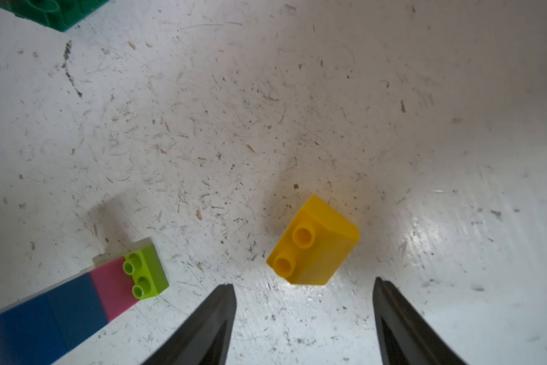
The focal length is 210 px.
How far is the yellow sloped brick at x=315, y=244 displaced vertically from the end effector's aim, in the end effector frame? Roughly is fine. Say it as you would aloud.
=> two centimetres up
